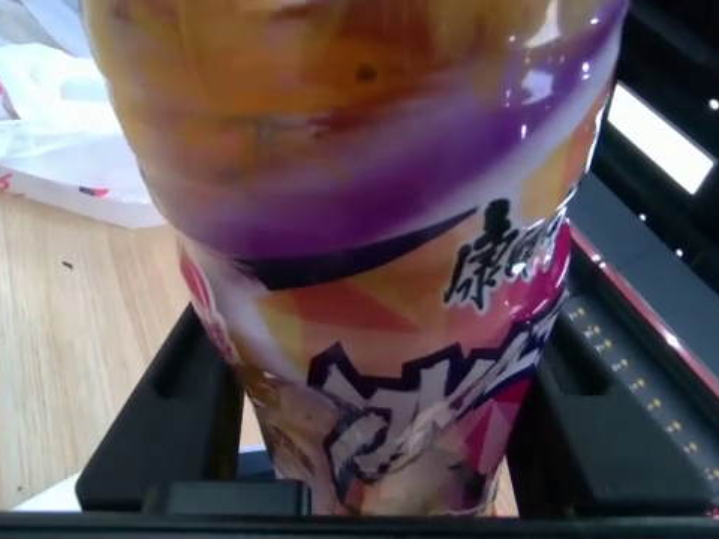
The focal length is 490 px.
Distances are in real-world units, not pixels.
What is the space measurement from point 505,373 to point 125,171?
0.249m

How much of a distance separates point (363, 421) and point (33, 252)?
0.233m

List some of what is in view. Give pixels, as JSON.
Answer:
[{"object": "bottle", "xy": [360, 238]}]

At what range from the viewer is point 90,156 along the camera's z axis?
0.232 m

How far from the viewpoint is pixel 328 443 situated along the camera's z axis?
0.079 meters

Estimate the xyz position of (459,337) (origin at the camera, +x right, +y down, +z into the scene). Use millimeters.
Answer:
(14, 9, 69)

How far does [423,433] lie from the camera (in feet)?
0.253

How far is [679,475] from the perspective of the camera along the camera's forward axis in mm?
69

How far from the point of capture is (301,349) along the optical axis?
68 mm

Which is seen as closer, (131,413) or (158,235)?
(131,413)

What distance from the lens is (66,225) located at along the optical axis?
275mm

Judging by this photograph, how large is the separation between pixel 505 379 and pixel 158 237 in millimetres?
358

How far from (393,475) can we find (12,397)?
167 mm

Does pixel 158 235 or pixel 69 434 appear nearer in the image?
pixel 69 434

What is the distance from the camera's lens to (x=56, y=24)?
38.7 cm

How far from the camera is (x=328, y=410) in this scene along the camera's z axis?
0.074 m

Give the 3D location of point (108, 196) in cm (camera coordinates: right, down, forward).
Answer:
(-14.4, -4.2, 26.9)
